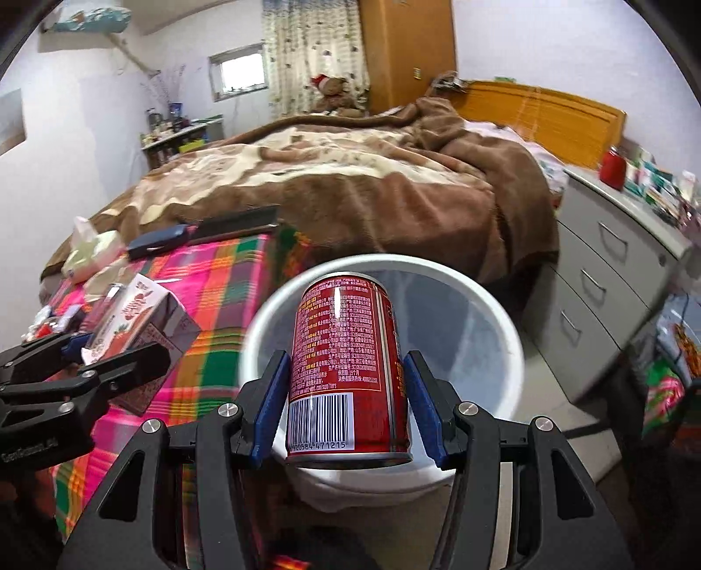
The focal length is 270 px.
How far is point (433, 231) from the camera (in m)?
0.572
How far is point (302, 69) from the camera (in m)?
1.805
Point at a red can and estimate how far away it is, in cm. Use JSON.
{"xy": [346, 412], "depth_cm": 8.3}
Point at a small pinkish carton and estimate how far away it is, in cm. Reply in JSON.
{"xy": [144, 313], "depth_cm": 10.9}
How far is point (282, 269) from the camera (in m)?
0.398
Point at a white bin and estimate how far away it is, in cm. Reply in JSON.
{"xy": [463, 333], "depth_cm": 26.6}
